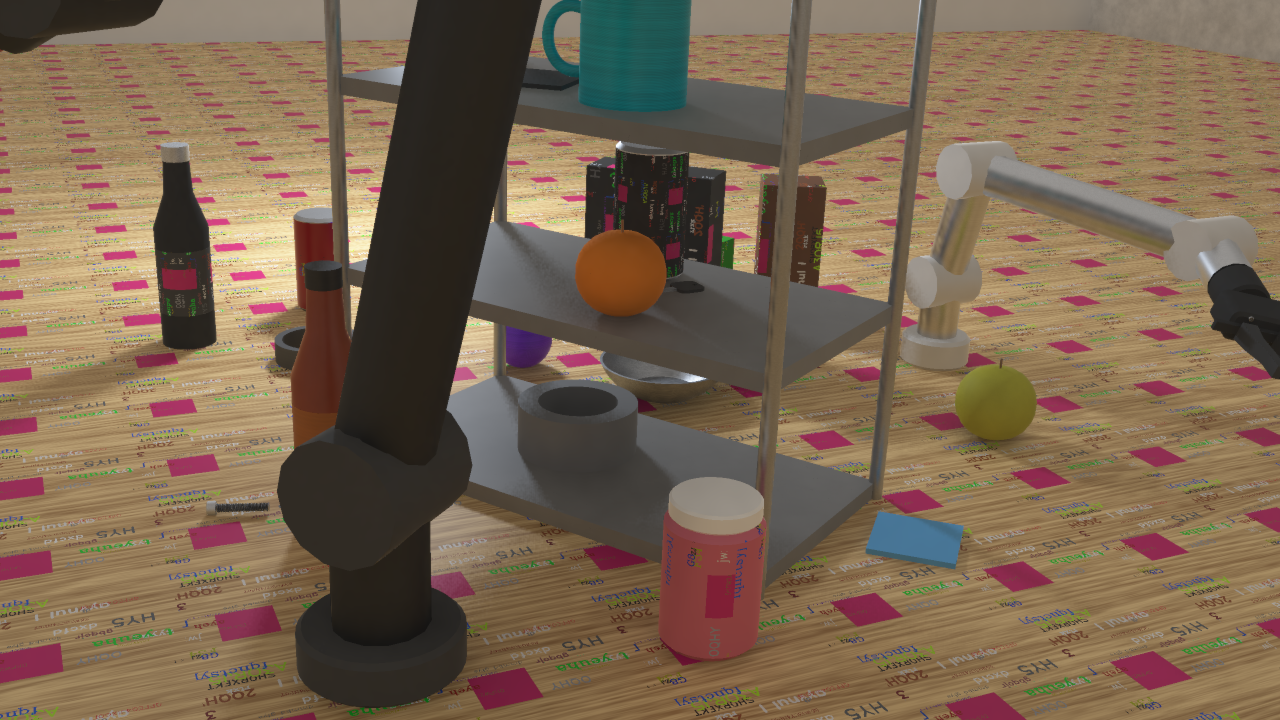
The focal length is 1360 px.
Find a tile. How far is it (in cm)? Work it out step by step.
Location: (915, 540)
Opposite edges: (871, 532), (959, 547)
Apparent size = √((959 − 871)² + (547 − 532)²) = 89 px
Physical size ≈ 7.6 cm
Distance from the camera = focal length × physical size / apparent size = 1360 × 7.6 / 89 = 116.1 cm
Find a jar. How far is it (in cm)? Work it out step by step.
Location: (712, 568)
Opposite edges: (704, 660), (718, 477)
Apparent size = √((718 − 704)² + (660 − 477)²) = 184 px
Physical size ≈ 13.3 cm
Distance from the camera = focal length × physical size / apparent size = 1360 × 13.3 / 184 = 98.3 cm
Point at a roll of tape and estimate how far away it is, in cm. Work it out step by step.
Location: (577, 434)
Opposite edges: (518, 426), (636, 426)
Apparent size = 636 − 518 = 118 px
Physical size ≈ 11.0 cm
Distance from the camera = focal length × physical size / apparent size = 1360 × 11.0 / 118 = 126.8 cm
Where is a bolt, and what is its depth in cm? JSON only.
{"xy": [235, 507], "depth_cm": 117.4}
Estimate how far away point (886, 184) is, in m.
2.54
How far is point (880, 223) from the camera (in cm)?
225.2
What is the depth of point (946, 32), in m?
5.07
